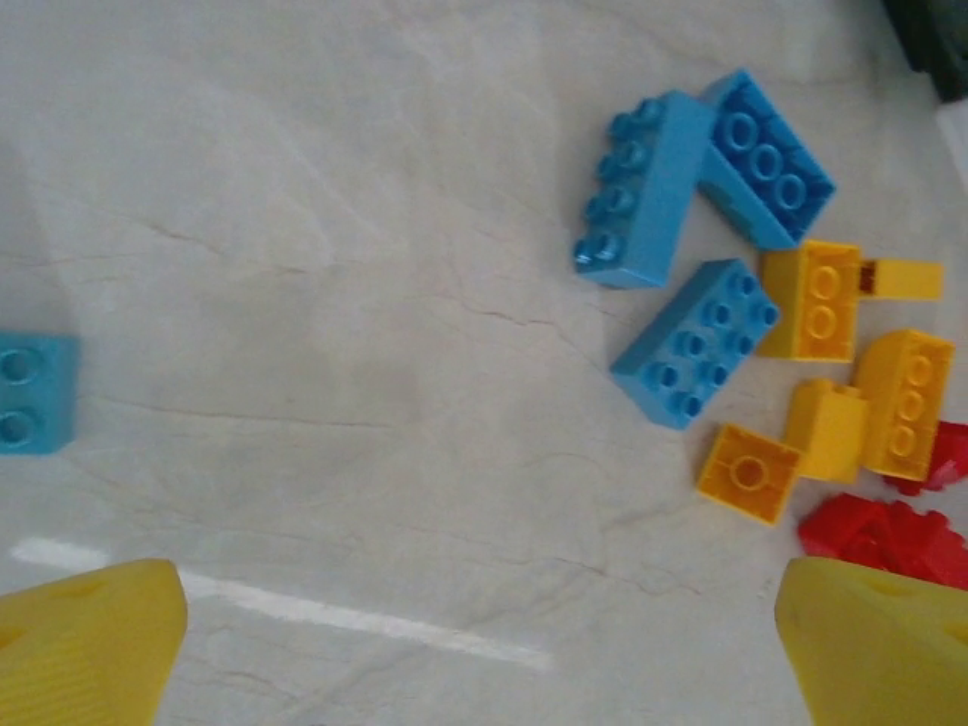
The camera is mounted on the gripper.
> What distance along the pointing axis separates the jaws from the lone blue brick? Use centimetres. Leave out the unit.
6.8
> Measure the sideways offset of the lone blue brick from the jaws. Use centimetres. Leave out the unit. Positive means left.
11.7
